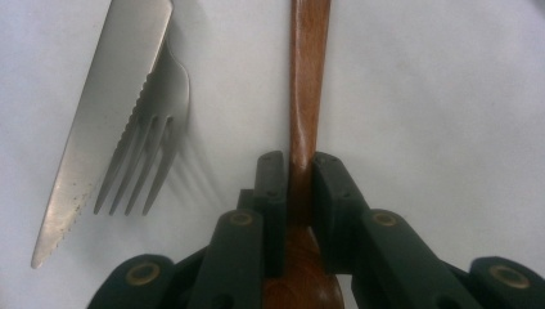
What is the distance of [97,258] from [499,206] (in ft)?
0.530

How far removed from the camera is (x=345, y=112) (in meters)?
0.110

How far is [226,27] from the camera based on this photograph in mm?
111

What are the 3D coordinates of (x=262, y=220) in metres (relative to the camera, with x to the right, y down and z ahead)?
(-0.002, 0.015, 0.064)

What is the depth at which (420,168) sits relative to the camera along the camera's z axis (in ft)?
0.359

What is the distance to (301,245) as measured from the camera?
8.8cm

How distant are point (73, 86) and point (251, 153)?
0.253 feet

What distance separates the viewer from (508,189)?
0.357ft

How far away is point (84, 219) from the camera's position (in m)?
0.112

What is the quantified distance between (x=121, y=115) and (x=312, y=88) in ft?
0.210

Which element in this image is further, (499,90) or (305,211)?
(499,90)

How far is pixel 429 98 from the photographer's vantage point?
109mm

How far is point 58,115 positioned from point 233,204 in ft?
0.261

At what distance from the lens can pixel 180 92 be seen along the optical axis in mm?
110

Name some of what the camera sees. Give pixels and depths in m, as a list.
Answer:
- wooden spoon (307, 77): 0.092 m

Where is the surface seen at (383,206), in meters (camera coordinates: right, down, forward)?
(0.044, 0.020, 0.110)

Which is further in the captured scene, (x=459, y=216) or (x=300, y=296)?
(x=459, y=216)
